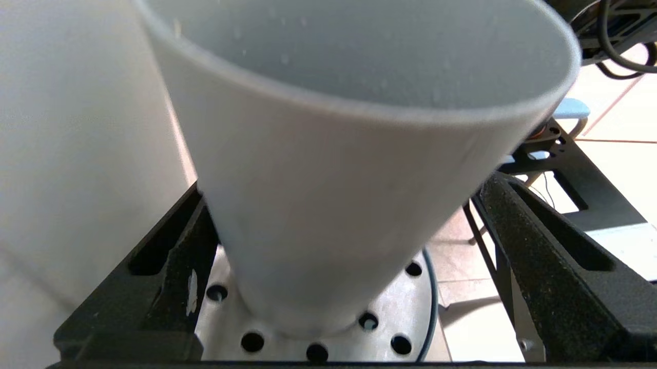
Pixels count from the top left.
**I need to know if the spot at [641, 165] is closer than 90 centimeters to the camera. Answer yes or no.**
No.

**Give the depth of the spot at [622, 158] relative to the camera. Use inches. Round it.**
61 inches.

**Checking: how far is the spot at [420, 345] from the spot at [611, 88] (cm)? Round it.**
185 centimeters.

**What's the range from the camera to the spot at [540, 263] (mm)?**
86 millimeters.

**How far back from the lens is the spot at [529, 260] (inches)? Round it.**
4 inches.

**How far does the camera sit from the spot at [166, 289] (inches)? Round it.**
3 inches.

